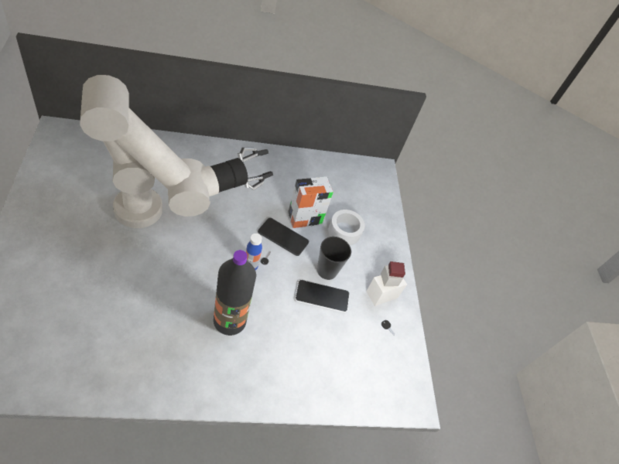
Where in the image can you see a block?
(396,269)

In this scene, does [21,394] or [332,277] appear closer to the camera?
[21,394]

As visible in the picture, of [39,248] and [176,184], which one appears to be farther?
[39,248]

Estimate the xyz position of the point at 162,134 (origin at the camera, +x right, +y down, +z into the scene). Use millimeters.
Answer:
(-492, -327, 1736)

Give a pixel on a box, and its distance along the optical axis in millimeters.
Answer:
[309,202], 1520 millimeters

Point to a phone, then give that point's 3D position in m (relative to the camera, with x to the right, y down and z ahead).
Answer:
(283, 237), at (-0.078, 0.015, 1.570)

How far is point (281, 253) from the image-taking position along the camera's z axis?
1.543 metres

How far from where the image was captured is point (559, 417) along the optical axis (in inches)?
86.09

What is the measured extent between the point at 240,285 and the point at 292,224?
47.4 centimetres

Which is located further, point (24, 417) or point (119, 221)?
point (119, 221)

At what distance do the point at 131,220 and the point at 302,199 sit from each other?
488 mm

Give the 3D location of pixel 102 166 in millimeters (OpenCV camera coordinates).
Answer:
(-639, -202, 1606)

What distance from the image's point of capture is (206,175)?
1.357 m

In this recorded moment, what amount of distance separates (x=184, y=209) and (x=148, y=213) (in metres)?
0.196

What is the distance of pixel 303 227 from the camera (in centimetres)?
161.7

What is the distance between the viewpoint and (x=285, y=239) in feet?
5.137

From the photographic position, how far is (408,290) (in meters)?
1.552

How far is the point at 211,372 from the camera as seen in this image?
1290mm

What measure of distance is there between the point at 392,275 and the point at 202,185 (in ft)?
1.842

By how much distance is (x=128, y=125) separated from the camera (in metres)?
1.217

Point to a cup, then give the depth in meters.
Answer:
(333, 253), 1.521 meters
